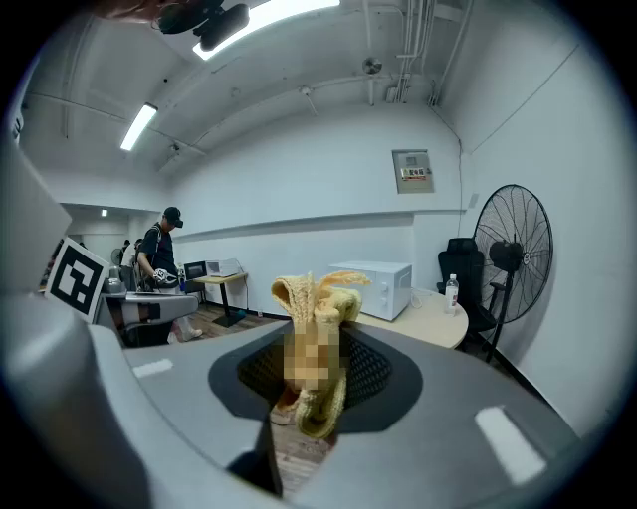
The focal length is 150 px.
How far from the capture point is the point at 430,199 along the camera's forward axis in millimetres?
1457

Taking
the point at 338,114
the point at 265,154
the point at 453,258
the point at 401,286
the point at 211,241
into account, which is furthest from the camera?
the point at 211,241

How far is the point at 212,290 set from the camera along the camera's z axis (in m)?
2.73

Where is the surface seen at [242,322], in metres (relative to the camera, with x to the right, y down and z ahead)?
(-1.201, 1.162, 2.111)

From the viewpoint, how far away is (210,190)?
2442 mm

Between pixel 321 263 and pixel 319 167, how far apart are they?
127.3cm

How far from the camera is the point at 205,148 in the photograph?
2323 millimetres

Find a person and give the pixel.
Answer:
(159, 259)

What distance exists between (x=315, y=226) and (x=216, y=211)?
1879mm

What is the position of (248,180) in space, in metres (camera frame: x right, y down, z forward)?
(-1.108, -1.100, 2.152)

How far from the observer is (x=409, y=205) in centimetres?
153.4

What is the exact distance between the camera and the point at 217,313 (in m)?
2.37

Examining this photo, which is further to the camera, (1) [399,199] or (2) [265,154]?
(2) [265,154]

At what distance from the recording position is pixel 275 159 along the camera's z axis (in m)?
2.00

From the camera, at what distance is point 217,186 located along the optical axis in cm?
237.8

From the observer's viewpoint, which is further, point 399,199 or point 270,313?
point 270,313

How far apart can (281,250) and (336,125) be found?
1.93m

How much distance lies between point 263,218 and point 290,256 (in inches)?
27.09
